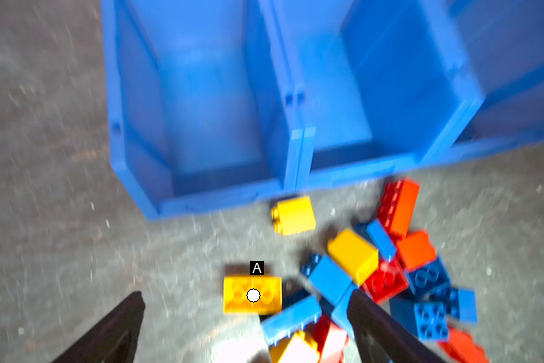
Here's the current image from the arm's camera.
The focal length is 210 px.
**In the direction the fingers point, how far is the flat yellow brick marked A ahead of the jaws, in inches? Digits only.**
3.7

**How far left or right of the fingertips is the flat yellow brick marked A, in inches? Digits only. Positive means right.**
+0.4

